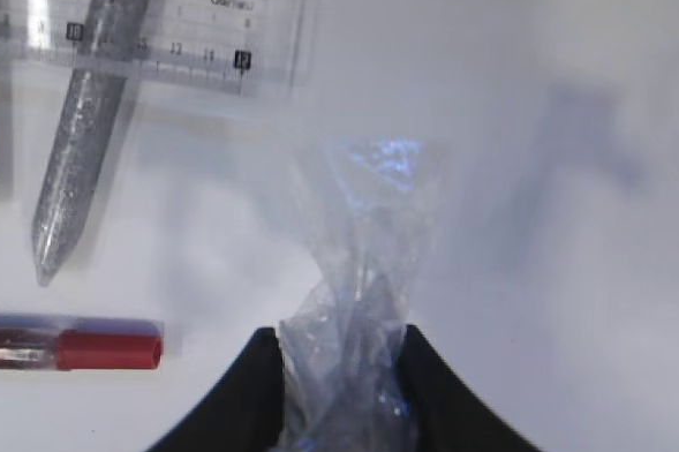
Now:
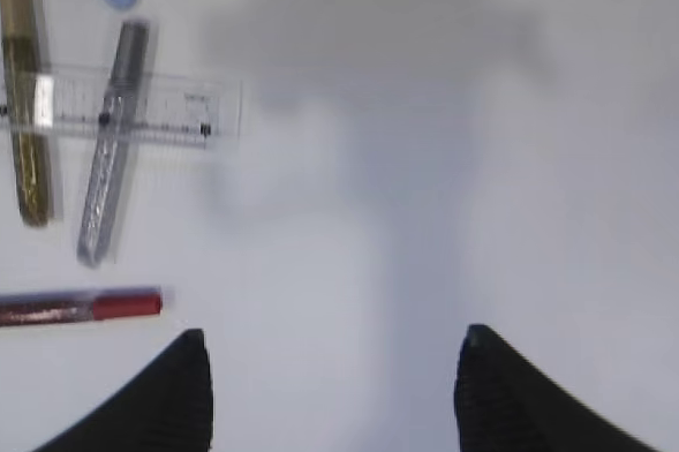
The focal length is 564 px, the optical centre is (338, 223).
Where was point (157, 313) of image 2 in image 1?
[154, 364]
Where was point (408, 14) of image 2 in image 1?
out of view
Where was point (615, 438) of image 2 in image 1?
on the gripper
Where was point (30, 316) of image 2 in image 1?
out of view
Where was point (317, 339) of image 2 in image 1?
hidden
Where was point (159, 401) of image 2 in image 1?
on the gripper
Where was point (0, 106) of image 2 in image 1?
out of view
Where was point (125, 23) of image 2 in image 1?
out of view
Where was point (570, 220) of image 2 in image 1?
out of view
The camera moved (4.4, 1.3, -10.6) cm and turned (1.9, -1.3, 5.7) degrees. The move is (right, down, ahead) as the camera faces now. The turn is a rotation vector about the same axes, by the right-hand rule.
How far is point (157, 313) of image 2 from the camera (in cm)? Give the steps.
Match in image 1: (154, 364)
Lens distortion: small
Without the rotation = (154, 364) rotated by (-1.9, 1.3, -5.7) degrees = (182, 400)
Shift in y = 400 - 313 = 87 px
Pixels from centre = 400 - 223 = 177 px
Depth = (focal length * move down - pixels from centre * move ahead) / shift = (564 * 1.3 - 177 * (-10.6)) / 87 = (733.2 - (-1876.2)) / 87 = 2609.4 / 87 = 30.0 cm
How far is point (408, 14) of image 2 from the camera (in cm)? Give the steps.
Match in image 1: out of view, so can't triangulate
Depth by eye ≈ 29.2 cm
